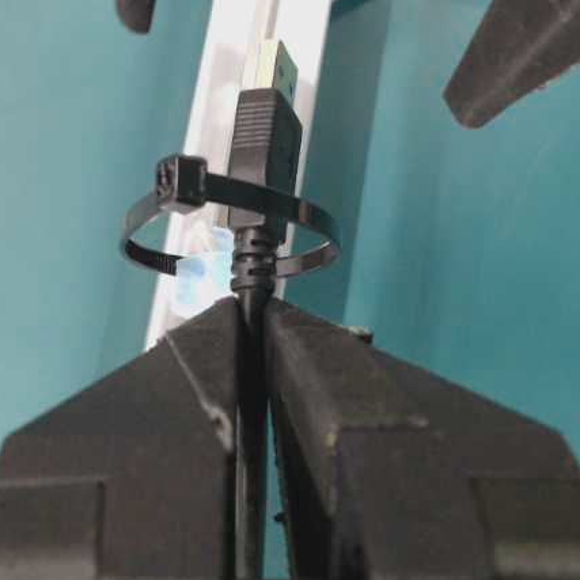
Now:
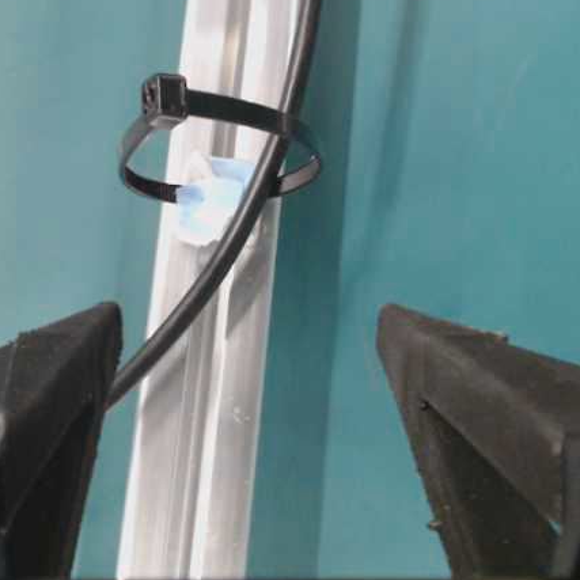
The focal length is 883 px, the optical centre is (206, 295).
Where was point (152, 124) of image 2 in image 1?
[162, 207]
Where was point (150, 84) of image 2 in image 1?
[166, 165]
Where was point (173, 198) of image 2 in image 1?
[172, 271]
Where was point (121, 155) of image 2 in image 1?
[124, 231]
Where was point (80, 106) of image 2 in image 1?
[78, 157]
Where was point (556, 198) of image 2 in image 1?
[567, 294]
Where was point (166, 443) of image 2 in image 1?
hidden
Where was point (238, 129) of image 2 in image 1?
hidden
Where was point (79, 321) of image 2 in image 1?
on the gripper
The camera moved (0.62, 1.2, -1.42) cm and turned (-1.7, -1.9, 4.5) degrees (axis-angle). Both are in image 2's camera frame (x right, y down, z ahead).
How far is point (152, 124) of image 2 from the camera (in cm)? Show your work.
Same point in image 1: (162, 207)
Lens distortion: small
With the camera's turn undone = (162, 207) rotated by (1.7, 1.9, -4.5) degrees = (183, 183)
Parallax in y = 183 - 124 = 59 px
Pixels from centre = 183 - 295 = -112 px
Depth = (focal length × move down - pixels from centre × move ahead) / parallax = (883 × 1.2 - (-112) × (-1.42)) / 59 = (1059.6 - 159.04) / 59 = 900.56 / 59 = 15.3 cm
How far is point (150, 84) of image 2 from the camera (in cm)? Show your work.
Same point in image 1: (166, 165)
Lens distortion: small
With the camera's turn undone = (166, 165) rotated by (1.7, 1.9, -4.5) degrees = (184, 141)
Parallax in y = 141 - 84 = 57 px
Pixels from centre = 141 - 295 = -154 px
Depth = (focal length × move down - pixels from centre × move ahead) / parallax = (883 × 1.2 - (-154) × (-1.42)) / 57 = (1059.6 - 218.68) / 57 = 840.92 / 57 = 14.8 cm
